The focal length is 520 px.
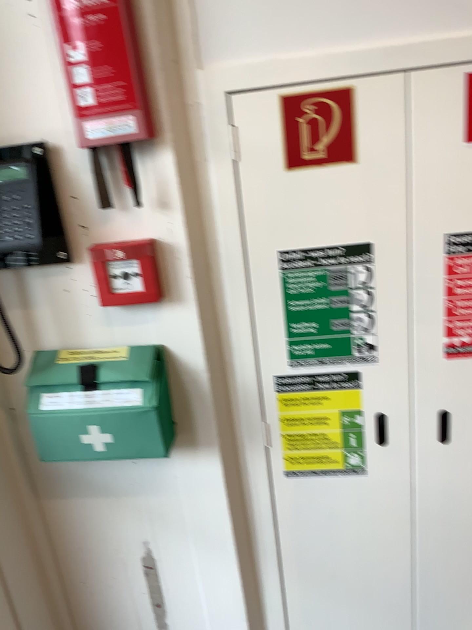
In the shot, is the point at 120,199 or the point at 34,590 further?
the point at 34,590

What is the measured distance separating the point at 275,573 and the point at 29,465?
0.72 m

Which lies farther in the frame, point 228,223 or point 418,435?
point 418,435

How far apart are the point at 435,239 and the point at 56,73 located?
0.84 meters

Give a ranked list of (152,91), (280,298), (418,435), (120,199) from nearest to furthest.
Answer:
1. (152,91)
2. (120,199)
3. (280,298)
4. (418,435)

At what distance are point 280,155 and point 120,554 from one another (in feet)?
3.64

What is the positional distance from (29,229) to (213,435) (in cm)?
63

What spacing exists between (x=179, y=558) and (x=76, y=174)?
39.9 inches

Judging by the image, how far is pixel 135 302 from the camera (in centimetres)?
116

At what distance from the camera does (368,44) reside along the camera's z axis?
39.8 inches

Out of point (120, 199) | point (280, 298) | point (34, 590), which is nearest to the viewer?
point (120, 199)

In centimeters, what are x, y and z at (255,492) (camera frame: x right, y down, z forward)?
(5, 48, 136)

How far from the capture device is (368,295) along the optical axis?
116 centimetres

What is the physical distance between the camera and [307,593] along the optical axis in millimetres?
1437

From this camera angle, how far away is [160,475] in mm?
1319

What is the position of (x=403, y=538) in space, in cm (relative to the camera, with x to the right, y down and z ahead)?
(44, 60, 136)

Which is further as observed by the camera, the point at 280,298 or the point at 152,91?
the point at 280,298

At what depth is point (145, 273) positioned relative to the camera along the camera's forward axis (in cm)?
112

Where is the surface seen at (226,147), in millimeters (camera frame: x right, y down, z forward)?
(-18, -333, 1087)

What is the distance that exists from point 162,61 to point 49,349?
2.24 feet

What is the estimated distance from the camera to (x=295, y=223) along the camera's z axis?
3.69ft

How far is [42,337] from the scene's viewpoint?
123 cm

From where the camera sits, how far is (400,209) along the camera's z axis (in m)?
1.10
